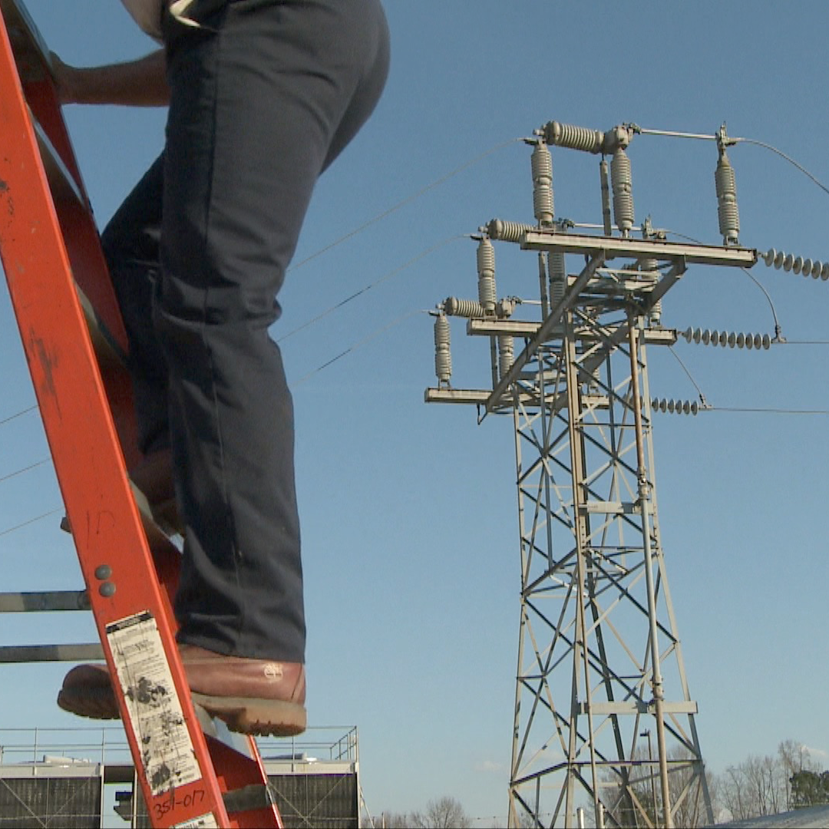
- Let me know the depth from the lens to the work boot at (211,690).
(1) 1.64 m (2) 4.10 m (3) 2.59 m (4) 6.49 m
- 3
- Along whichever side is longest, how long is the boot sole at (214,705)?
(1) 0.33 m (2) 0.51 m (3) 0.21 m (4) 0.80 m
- 1
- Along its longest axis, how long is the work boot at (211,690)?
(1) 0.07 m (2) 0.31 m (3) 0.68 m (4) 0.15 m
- 2
